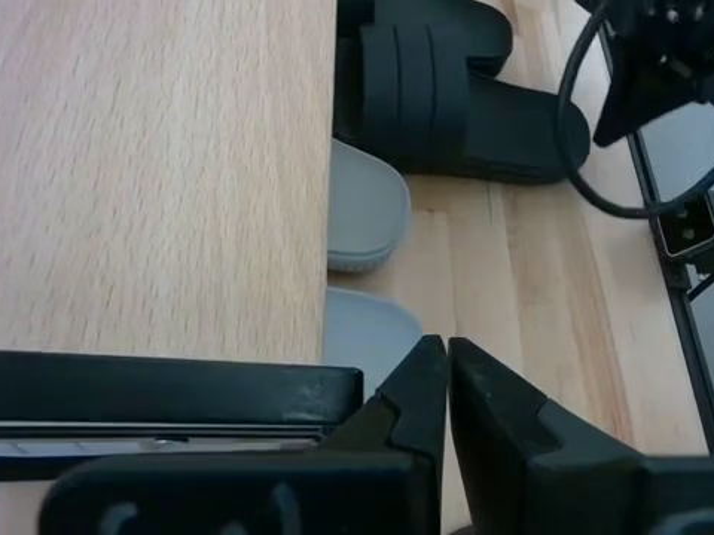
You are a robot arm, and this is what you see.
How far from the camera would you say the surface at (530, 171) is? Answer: 35.2 cm
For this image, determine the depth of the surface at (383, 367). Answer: 25.4 cm
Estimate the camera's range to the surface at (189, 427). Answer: 8.5 cm
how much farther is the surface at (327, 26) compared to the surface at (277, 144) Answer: 2.6 cm
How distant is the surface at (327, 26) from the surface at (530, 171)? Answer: 22.6 cm
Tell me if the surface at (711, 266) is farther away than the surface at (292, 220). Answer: Yep
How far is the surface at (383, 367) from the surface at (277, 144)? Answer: 14.3 cm
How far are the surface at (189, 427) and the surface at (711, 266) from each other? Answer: 39.6 cm
